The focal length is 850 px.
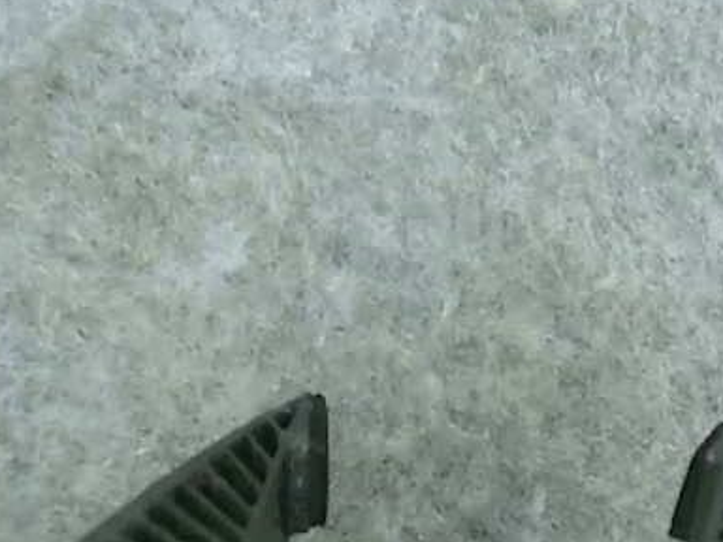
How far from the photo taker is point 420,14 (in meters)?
0.196

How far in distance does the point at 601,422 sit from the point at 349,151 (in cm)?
7.8

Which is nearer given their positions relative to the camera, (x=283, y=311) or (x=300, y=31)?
(x=283, y=311)

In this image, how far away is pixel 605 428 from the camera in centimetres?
18.0

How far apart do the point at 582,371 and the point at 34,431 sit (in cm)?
11.0

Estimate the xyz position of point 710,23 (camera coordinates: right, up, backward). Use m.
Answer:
(0.095, 0.067, -0.233)

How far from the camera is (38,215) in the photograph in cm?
15.1

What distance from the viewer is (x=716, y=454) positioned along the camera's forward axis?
11.7 cm

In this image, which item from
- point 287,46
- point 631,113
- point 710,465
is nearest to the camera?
point 710,465

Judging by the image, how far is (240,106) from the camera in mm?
172

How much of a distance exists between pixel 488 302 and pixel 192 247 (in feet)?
0.206

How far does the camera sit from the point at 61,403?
0.469ft

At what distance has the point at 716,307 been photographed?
20.1 cm

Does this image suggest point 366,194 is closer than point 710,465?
No

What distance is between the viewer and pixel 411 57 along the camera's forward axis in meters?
0.191

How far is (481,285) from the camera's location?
180 millimetres

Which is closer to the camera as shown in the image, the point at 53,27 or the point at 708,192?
the point at 53,27

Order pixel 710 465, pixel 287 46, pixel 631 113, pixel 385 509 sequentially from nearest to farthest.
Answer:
pixel 710 465 → pixel 385 509 → pixel 287 46 → pixel 631 113

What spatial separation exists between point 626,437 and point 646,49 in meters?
0.101

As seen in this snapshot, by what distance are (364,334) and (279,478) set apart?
5.6 cm

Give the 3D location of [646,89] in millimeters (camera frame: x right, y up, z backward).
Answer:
(72, 46, -215)

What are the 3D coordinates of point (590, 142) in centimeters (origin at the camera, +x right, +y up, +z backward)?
(5.4, 3.1, -20.3)

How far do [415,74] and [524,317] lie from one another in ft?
0.194
